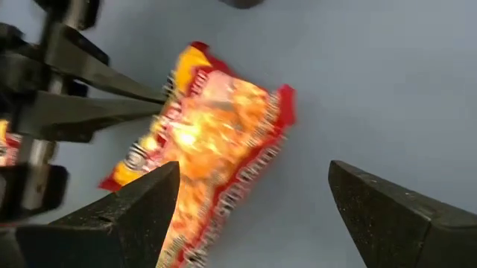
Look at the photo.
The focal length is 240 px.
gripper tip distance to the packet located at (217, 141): 2.9 cm
